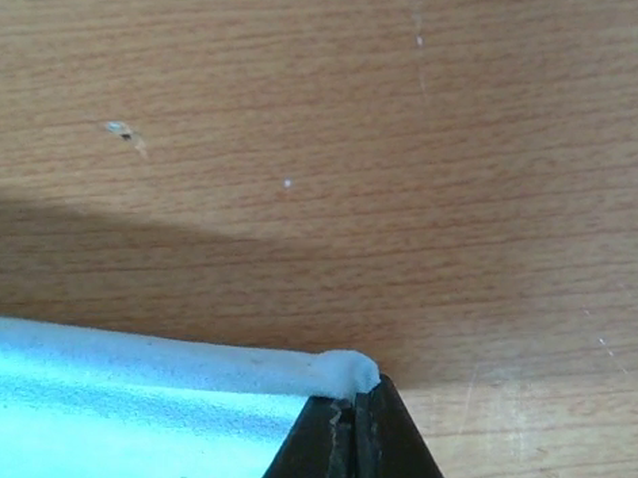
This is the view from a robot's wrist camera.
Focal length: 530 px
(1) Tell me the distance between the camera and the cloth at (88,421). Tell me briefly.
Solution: About 10.3 centimeters from the camera.
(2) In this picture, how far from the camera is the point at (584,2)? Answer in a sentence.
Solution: The point at (584,2) sits about 8.0 centimeters away.
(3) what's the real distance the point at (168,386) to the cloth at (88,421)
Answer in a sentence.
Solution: It comes to 1.9 centimeters.
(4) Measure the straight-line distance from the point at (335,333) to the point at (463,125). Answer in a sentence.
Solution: My estimate is 4.5 centimeters.
